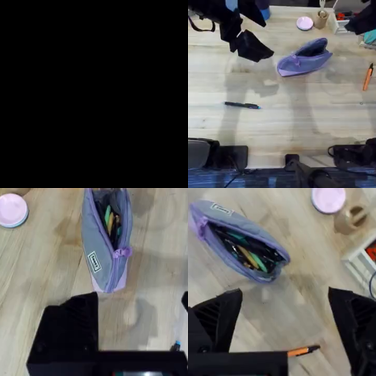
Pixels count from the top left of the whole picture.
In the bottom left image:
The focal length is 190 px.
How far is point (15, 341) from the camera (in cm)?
39.8
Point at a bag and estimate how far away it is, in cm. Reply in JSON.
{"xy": [106, 237], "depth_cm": 34.3}
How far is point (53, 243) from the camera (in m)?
0.44
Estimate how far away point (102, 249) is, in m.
0.35
